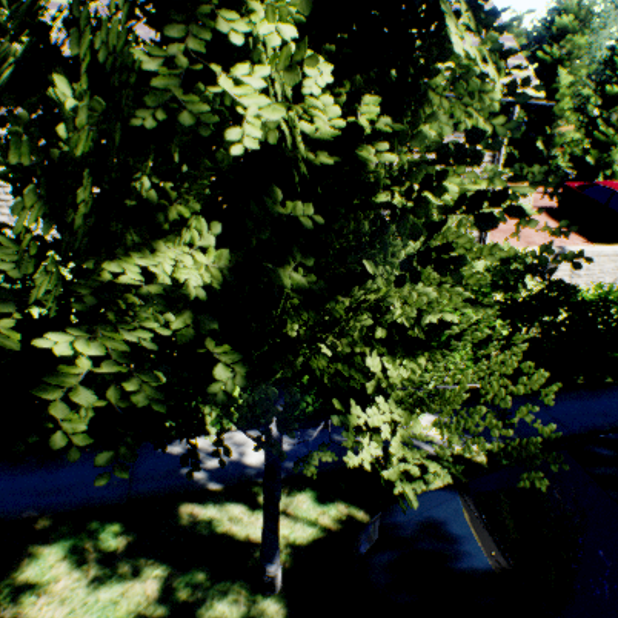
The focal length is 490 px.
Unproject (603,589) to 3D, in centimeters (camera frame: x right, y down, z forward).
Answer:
(213, 202, 334)

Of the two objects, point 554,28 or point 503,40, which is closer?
point 503,40

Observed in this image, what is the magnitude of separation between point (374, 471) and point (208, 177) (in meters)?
5.17

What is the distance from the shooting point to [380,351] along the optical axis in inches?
141

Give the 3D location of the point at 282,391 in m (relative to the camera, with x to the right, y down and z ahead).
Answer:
(-0.20, 0.66, 3.91)

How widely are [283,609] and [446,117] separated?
4.36 m

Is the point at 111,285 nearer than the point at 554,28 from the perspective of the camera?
Yes

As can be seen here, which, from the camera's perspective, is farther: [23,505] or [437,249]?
[23,505]

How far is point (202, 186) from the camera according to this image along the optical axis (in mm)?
2072

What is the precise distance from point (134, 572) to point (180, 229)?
160 inches

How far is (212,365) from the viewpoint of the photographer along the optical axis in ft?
11.0

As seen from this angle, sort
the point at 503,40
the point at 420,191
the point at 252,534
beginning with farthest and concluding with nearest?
the point at 503,40 → the point at 252,534 → the point at 420,191

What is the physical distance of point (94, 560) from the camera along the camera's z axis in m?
4.99

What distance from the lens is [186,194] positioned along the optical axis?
2.08 meters

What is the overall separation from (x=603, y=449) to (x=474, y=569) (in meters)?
1.68

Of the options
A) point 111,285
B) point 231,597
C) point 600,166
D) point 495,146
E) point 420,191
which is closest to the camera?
point 495,146

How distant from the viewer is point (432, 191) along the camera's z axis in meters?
2.13

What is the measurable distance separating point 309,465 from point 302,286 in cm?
167

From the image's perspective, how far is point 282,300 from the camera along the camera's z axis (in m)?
3.35

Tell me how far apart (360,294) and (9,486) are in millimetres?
5292

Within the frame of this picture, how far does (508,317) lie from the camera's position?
7594mm

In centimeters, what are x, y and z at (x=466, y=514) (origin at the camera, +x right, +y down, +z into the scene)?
(139, 181, 419)

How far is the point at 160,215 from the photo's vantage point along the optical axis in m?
2.11
